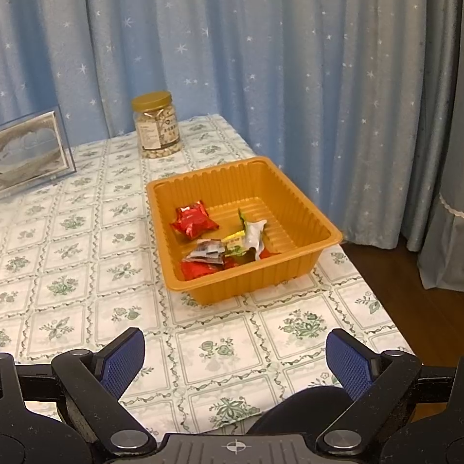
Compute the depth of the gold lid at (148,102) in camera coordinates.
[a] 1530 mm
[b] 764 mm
b
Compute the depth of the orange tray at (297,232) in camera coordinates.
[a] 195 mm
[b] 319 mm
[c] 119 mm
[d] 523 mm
d
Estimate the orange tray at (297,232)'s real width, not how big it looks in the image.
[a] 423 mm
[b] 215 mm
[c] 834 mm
b
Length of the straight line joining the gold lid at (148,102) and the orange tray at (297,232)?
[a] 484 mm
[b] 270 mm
a
